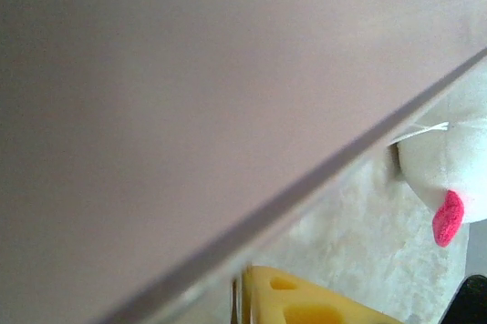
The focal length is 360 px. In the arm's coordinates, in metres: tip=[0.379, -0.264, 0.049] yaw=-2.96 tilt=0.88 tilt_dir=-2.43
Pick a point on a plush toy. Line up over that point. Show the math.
Plush toy: pixel (446, 157)
Spot straight below the gripper: (126, 255)
Gap right in the picture ~ 0.211 m
Gap up in the picture ~ 0.025 m
Picture right, in the arm's axes = (cos(yaw), sin(yaw)) = (cos(-2.96), sin(-2.96)) = (-0.984, -0.181)
Picture up, in the arm's axes = (-sin(yaw), cos(yaw)) = (0.181, -0.984)
Move = gap right * picture right + gap up * picture up = 0.211 * (-0.984, -0.181) + 0.025 * (0.181, -0.984) = (-0.203, -0.063) m
Target = tip + move = (0.379, -0.264) + (-0.203, -0.063) = (0.176, -0.327) m
Length of the move = sqrt((-0.203)**2 + (-0.063)**2) = 0.213 m
Lined up already (within 0.02 m)? 0.213 >= 0.02, so no
